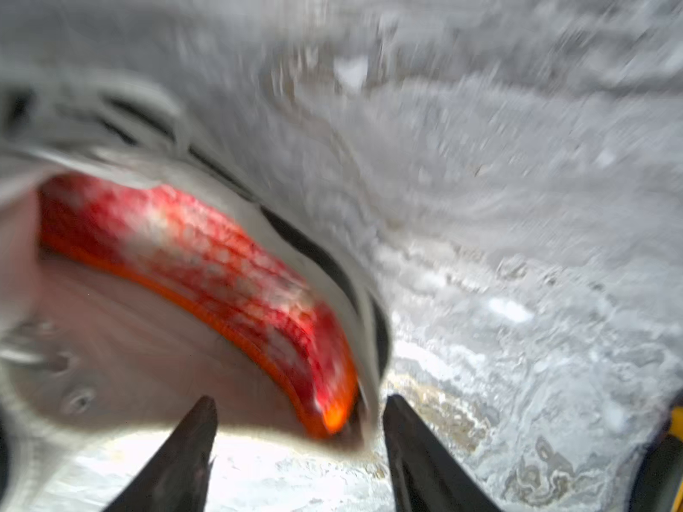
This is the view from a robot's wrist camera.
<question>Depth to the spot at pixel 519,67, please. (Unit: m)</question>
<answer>0.207 m</answer>
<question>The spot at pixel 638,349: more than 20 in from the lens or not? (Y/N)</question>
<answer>N</answer>
